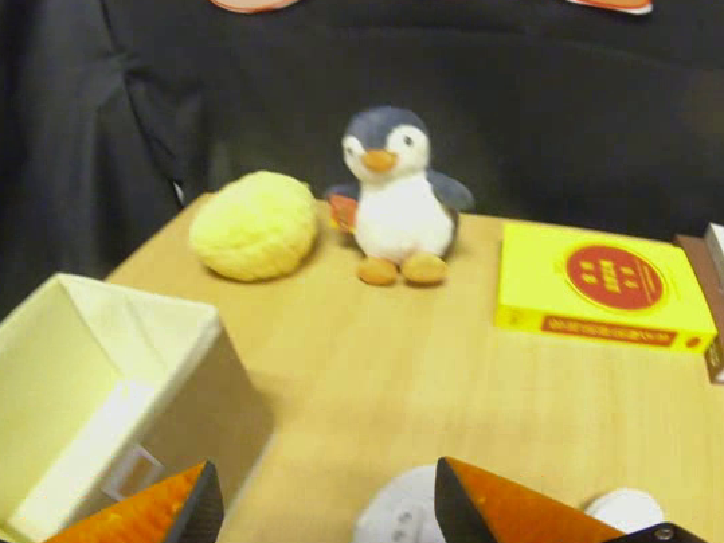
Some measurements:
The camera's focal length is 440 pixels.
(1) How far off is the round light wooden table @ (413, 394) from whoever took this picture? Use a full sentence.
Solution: The z-distance from the camera to the round light wooden table @ (413, 394) is 389 mm.
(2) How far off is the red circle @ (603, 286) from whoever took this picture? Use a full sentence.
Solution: The z-distance from the camera to the red circle @ (603, 286) is 437 mm.
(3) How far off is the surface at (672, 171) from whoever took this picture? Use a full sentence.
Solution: The z-distance from the camera to the surface at (672, 171) is 551 mm.
